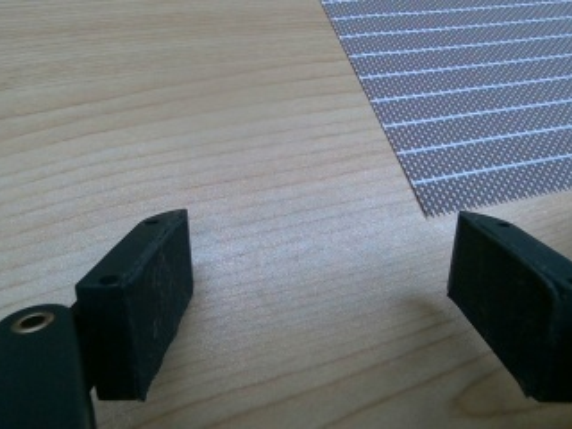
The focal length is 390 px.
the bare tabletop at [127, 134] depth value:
0.13 meters
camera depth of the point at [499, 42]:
0.17 meters
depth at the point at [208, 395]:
0.09 meters
